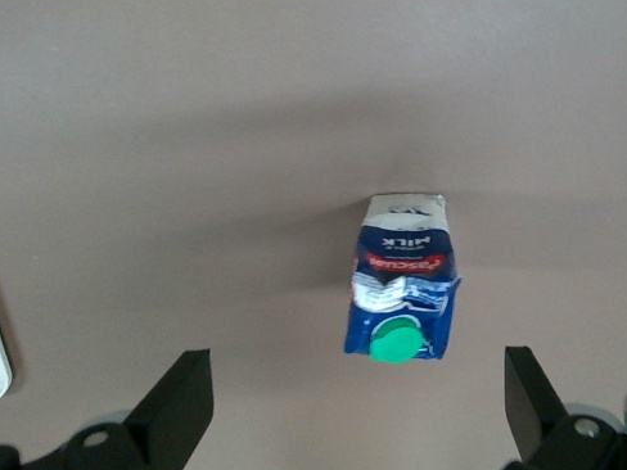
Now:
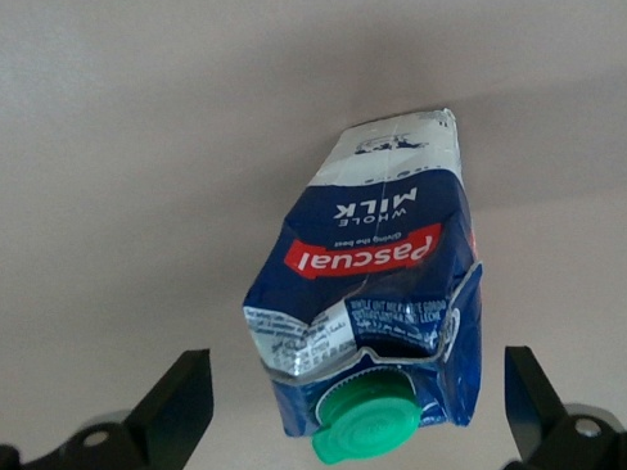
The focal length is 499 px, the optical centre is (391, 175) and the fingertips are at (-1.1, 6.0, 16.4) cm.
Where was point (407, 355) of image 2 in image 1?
[426, 307]
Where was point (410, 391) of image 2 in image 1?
[422, 328]
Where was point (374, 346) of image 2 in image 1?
[411, 302]
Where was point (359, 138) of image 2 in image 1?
[387, 202]
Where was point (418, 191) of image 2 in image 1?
[430, 238]
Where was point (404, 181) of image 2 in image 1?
[420, 232]
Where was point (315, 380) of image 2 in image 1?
[382, 311]
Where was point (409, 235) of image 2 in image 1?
[426, 258]
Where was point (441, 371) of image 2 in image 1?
[438, 321]
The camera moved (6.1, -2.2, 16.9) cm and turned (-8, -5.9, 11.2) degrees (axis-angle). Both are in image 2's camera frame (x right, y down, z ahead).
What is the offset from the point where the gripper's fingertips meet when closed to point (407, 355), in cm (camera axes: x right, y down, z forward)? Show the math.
In image 1: (426, 307)
Lens distortion: small
Corrected for the turn = (426, 307) rotated by (8, 5.9, -11.2) degrees = (495, 222)
Disparity in y = 222 - 355 = -133 px
Pixels from centre = 222 - 175 = 47 px
Depth = (focal length × move down - pixels from centre × move ahead) / disparity = (499 × (-2.2) - 47 × 16.9) / (-133) = (-1097.8 - 794.3) / (-133) = -1892.1 / (-133) = 14.2 cm
Right of the camera = (x - centre x) × depth / focal length = (407 - 391) × 14.2 / 499 = 0.5 cm
Down from the camera = (y - centre y) × depth / focal length = (355 - 175) × 14.2 / 499 = 5.1 cm
From the fingertips = (right, down, depth) - fingertips = (0.5, 5.1, 14.2) - (-1.1, 6.0, 16.4) = (1.6, -0.9, -2.2) cm
Would closing now pinch that exact spot? maybe
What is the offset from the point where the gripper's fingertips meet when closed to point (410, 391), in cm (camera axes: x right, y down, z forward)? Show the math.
In image 1: (422, 328)
Lens distortion: small
Corrected for the turn = (422, 328) rotated by (8, 5.9, -11.2) degrees = (494, 243)
Disparity in y = 243 - 391 = -148 px
Pixels from centre = 243 - 175 = 68 px
Depth = (focal length × move down - pixels from centre × move ahead) / disparity = (499 × (-2.2) - 68 × 16.9) / (-148) = (-1097.8 - 1149.2) / (-148) = -2247 / (-148) = 15.2 cm
Right of the camera = (x - centre x) × depth / focal length = (410 - 391) × 15.2 / 499 = 0.6 cm
Down from the camera = (y - centre y) × depth / focal length = (391 - 175) × 15.2 / 499 = 6.6 cm
From the fingertips = (right, down, depth) - fingertips = (0.6, 6.6, 15.2) - (-1.1, 6.0, 16.4) = (1.7, 0.6, -1.2) cm
Would closing now pinch that exact spot? yes
